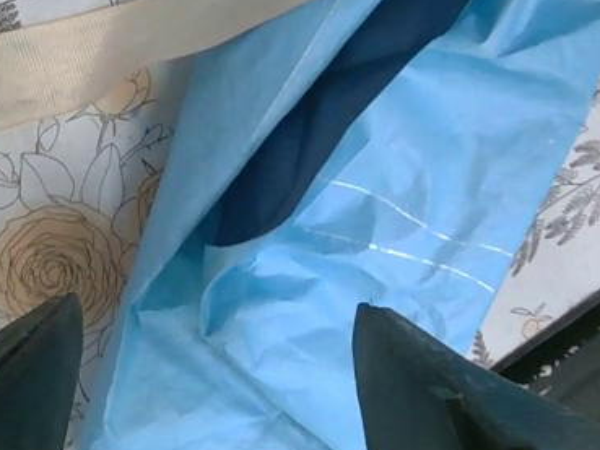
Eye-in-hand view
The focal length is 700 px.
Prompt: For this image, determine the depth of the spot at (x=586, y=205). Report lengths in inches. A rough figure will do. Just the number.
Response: 12

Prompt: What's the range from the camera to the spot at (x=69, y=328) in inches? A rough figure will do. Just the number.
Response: 5

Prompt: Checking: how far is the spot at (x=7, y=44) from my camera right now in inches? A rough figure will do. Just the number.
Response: 7

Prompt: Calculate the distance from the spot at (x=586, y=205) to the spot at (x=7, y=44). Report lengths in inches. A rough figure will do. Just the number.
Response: 9

